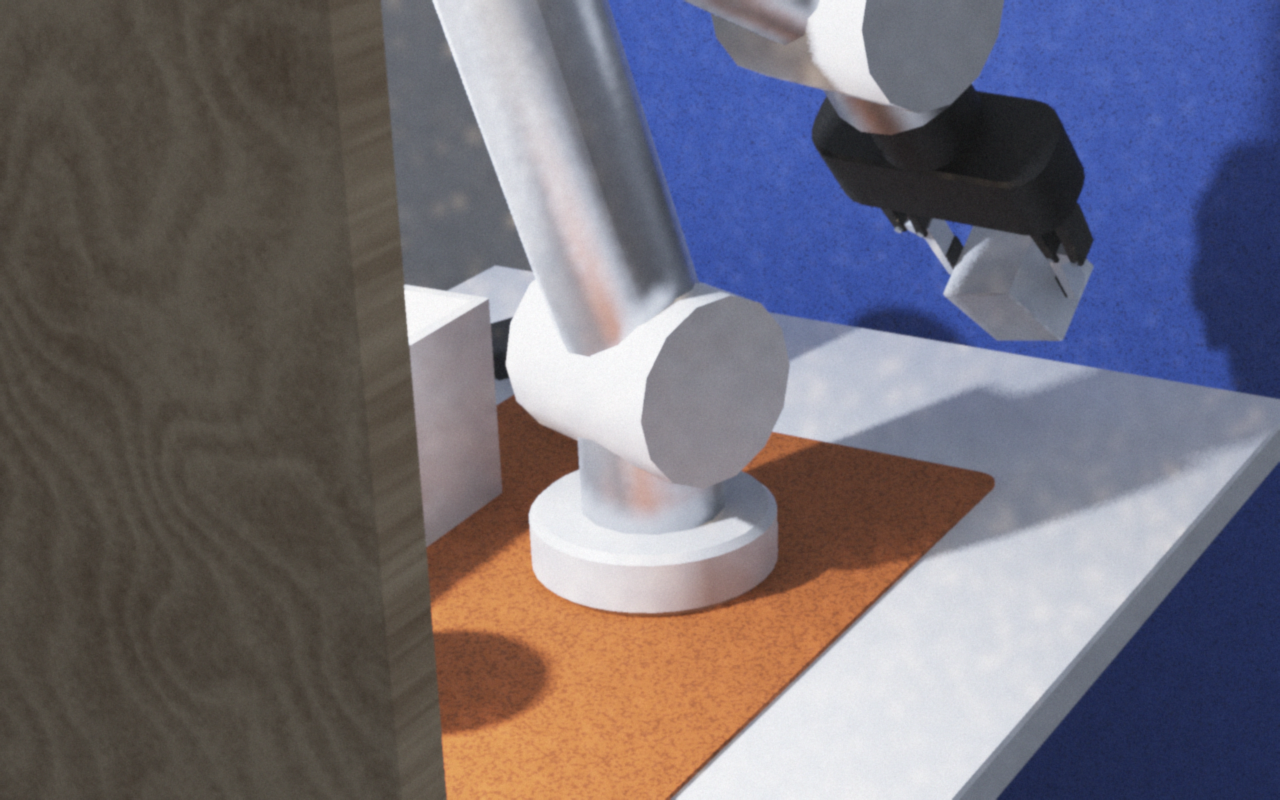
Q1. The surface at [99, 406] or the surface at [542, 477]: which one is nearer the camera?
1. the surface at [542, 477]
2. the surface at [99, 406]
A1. 2. the surface at [99, 406]

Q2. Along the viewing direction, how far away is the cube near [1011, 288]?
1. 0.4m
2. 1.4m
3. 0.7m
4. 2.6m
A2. 2. 1.4m

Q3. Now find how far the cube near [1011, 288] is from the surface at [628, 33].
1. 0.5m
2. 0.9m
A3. 1. 0.5m

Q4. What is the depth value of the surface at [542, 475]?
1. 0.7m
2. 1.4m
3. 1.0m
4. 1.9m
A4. 2. 1.4m

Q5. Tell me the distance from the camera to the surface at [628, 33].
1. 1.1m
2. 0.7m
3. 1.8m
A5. 3. 1.8m

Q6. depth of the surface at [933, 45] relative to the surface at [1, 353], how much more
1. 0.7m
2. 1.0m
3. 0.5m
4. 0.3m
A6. 3. 0.5m

